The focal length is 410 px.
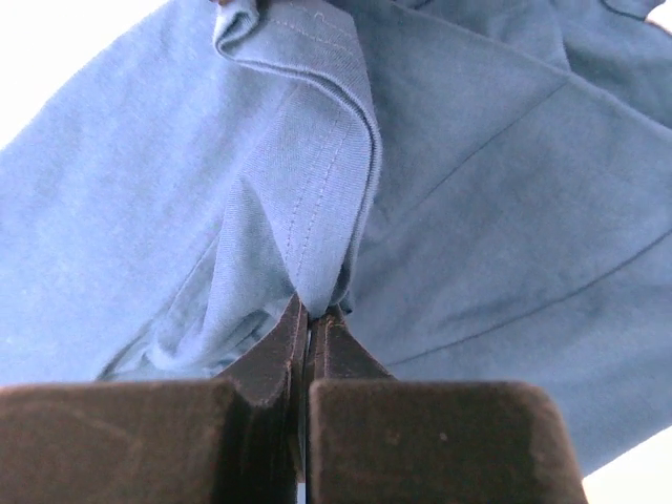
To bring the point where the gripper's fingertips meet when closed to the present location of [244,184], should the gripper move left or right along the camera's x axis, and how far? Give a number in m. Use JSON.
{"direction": "left", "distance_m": 0.028}

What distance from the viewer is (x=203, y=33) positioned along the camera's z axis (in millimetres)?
164

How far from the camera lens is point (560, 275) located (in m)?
0.165

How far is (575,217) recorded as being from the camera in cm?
16.4

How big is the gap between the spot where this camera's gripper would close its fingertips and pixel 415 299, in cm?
4.2

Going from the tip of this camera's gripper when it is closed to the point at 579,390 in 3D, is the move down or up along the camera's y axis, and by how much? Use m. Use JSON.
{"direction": "down", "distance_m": 0.036}

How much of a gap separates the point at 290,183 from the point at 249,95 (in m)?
0.051

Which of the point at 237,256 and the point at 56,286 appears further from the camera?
the point at 56,286

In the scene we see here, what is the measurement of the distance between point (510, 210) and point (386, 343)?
7.4 cm

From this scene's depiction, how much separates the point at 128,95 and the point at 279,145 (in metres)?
0.075

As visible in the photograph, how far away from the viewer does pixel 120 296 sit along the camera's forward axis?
17.4 cm

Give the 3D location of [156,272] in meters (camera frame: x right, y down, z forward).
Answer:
(-0.076, 0.006, 0.172)

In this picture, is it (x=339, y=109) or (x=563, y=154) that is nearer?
(x=339, y=109)

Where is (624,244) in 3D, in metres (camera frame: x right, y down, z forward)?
(0.114, -0.005, 0.162)

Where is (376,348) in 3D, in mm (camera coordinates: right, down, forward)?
(15, 37, 169)

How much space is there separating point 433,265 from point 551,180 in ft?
0.190

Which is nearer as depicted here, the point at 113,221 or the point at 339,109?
the point at 339,109

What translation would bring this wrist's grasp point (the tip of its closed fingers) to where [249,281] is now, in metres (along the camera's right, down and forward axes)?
(-0.026, -0.010, 0.002)

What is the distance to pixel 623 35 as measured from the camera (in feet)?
0.517

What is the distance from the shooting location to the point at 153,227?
0.172 metres

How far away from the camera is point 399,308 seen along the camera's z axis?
0.552ft

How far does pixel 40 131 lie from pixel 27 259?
55 mm

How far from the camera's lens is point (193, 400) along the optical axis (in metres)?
0.033

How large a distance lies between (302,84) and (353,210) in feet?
0.192

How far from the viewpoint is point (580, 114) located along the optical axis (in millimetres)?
160
